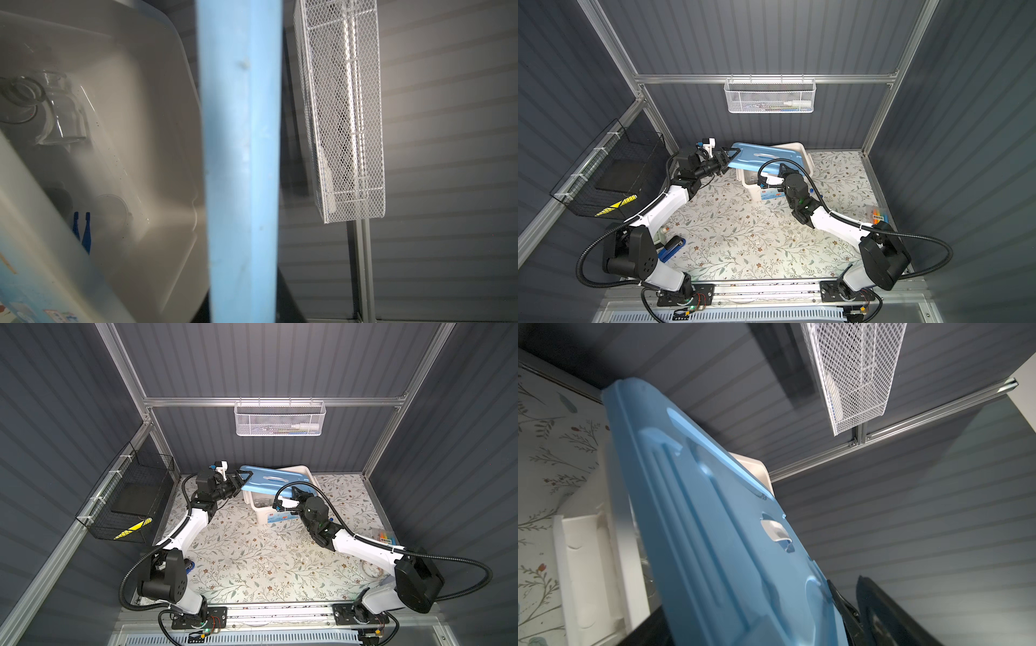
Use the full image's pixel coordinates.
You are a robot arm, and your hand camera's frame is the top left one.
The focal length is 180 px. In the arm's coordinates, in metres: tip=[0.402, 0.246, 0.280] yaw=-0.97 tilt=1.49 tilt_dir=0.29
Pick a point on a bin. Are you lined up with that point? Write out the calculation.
Bin: at (156, 83)
Spot straight below the gripper: (91, 275)
Offset right in the image ≈ -0.014 m (as if seen from straight overhead; perspective puts the point's pixel right of the landing spot)
Offset up in the image ≈ 0.243 m
Image right, in the arm's axes = (cos(yaw), sin(yaw)) = (cos(-0.97), sin(-0.97)) = (0.565, -0.825)
Image up, in the arm's axes = (-sin(yaw), cos(yaw)) = (0.825, 0.565)
Move = offset right × image right + offset up × image up = -0.014 × (0.565, -0.825) + 0.243 × (0.825, 0.565) = (0.193, 0.149) m
Target = tip + move = (0.402, 0.246) + (0.193, 0.149) = (0.595, 0.395) m
Length of the move = √(0.193² + 0.149²) = 0.244 m
Lined up (within 0.02 m)? 0.244 ≥ 0.02, so no
